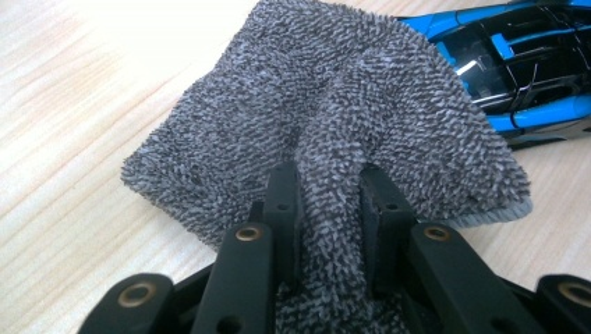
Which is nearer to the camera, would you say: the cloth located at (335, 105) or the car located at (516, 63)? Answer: cloth
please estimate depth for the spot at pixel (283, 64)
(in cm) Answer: 10.3
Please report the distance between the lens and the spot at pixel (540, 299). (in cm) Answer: 5.5
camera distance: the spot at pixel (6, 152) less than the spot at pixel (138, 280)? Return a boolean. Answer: False
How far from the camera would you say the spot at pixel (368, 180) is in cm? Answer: 8.1
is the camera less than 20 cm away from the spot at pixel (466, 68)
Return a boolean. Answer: True
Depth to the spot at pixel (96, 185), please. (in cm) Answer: 13.7
